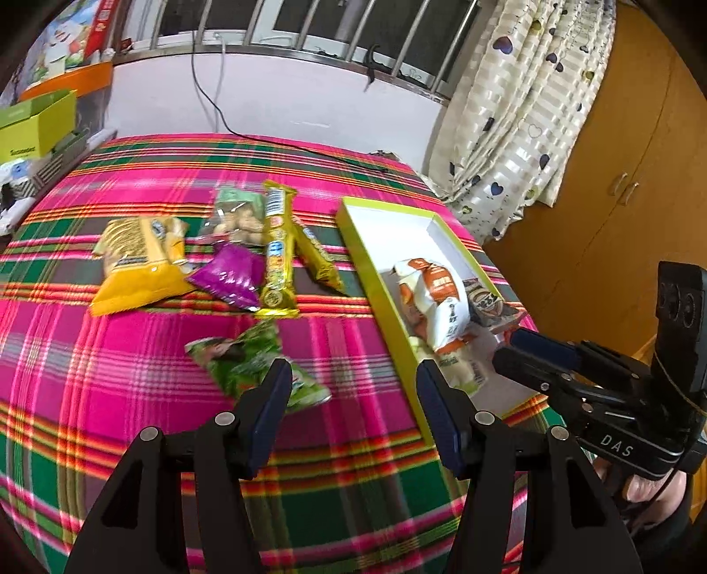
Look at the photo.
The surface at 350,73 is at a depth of fifty-six centimetres.
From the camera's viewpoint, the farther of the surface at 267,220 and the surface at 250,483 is the surface at 267,220.
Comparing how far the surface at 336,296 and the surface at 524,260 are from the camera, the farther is the surface at 524,260.
